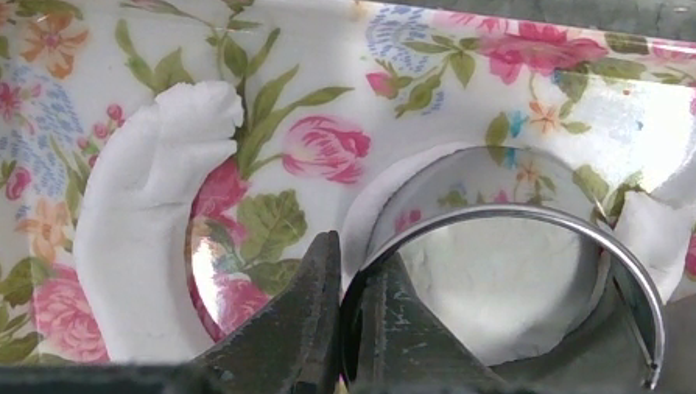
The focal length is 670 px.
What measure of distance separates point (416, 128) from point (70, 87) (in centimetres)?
7.8

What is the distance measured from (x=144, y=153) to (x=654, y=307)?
11.1 centimetres

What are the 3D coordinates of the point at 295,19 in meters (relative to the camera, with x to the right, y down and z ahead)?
(-0.010, -0.036, 0.135)

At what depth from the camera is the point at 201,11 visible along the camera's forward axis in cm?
13.7

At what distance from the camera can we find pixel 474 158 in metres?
0.14

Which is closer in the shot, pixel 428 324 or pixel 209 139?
pixel 428 324

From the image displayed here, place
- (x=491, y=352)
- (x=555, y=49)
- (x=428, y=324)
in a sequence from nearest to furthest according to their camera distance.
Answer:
(x=428, y=324), (x=555, y=49), (x=491, y=352)

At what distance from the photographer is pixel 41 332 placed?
7.02 inches

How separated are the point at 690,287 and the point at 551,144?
50 mm

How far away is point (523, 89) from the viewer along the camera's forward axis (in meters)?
0.14

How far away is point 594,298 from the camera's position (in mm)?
148

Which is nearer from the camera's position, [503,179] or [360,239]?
[503,179]

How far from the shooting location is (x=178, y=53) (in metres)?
0.15

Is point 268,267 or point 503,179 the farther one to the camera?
point 268,267

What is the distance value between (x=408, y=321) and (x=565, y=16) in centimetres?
7.9

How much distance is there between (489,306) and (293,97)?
6.3cm

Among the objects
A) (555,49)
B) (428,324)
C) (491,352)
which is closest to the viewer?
(428,324)

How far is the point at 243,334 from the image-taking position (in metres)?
0.09

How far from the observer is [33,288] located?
0.570ft

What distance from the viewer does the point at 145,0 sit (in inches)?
5.34

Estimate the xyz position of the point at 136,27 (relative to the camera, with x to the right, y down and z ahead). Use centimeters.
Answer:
(-4.5, -3.6, 14.6)

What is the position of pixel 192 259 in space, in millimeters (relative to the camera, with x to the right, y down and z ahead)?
(-37, 15, 165)
